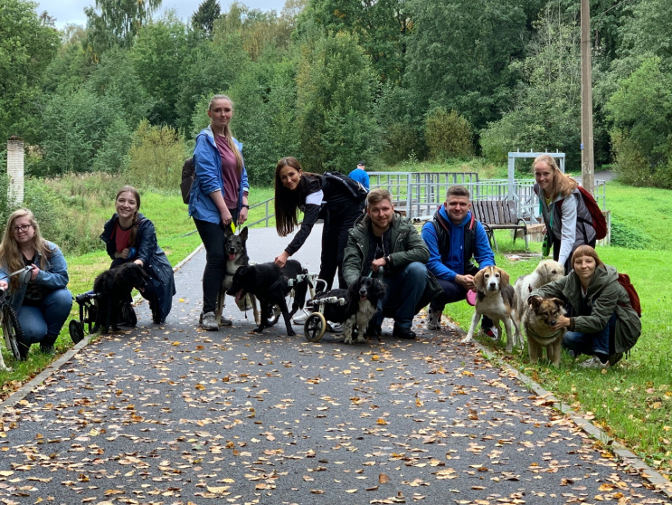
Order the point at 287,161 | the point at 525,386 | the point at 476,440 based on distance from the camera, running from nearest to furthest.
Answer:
1. the point at 476,440
2. the point at 525,386
3. the point at 287,161

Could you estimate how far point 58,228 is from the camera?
27135 mm

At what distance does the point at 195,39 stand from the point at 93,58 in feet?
28.3

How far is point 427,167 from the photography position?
5563 centimetres

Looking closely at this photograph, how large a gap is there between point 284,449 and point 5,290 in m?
3.44

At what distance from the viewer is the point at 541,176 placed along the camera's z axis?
26.6ft

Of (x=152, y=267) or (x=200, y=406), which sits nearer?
(x=200, y=406)

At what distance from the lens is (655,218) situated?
108 ft

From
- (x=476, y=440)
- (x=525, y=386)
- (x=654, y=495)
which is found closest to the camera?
(x=654, y=495)

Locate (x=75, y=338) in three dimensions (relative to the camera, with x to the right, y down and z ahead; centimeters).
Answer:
(-269, 88, 920)

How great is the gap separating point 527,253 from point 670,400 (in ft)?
41.1

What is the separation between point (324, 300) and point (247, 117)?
5103 centimetres

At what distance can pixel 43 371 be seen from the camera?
7.74 m

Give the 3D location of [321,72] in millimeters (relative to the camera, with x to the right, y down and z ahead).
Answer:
(-925, -11495, 56307)

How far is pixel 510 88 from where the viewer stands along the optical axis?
63504mm

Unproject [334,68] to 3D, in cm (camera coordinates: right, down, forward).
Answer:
(-11, -1172, 5598)

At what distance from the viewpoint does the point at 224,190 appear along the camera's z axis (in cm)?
960

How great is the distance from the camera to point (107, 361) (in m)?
8.19

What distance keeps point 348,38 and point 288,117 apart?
252 inches

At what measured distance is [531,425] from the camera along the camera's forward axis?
20.3 ft

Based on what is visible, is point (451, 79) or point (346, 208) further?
point (451, 79)

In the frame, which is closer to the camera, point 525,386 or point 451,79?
point 525,386

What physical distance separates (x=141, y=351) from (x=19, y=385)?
1.53 meters
